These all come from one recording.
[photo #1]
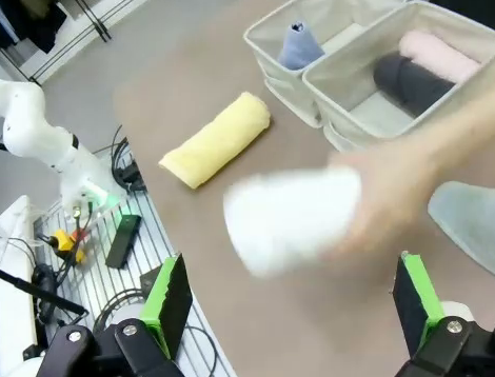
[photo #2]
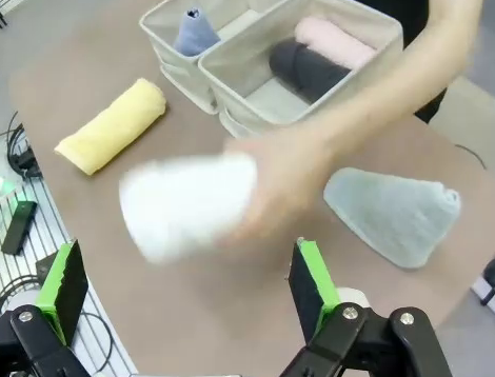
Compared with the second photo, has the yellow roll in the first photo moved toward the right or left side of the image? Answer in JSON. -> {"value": "right"}
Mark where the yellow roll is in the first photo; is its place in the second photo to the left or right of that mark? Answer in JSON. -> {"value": "left"}
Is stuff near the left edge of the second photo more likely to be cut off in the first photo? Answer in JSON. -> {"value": "no"}
